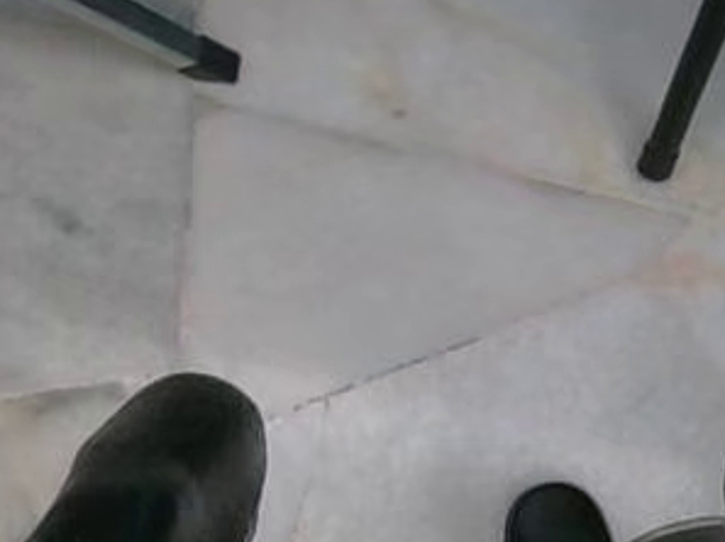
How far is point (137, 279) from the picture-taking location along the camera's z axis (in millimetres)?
655

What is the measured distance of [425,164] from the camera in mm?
651

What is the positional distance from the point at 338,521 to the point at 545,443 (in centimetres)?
14.0

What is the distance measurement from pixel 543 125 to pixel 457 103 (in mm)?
57

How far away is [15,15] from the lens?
2.296 ft

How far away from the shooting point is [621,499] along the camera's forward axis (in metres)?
0.597

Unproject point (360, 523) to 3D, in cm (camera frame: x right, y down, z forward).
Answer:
(-0.2, 16.0, 61.0)

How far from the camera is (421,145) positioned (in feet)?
2.145

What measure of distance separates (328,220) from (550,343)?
0.536ft

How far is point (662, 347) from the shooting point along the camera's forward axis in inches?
24.10

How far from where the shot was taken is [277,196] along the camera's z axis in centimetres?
65.6

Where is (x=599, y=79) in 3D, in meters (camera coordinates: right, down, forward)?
(0.154, -0.123, 0.650)

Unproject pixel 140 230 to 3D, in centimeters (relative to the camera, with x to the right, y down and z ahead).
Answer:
(-14.5, -2.4, 66.1)

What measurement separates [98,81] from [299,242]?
0.572 ft

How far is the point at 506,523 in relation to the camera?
599 mm

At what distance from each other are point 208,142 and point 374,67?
0.120 m

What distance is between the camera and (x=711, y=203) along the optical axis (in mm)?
627

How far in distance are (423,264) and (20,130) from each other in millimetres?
284
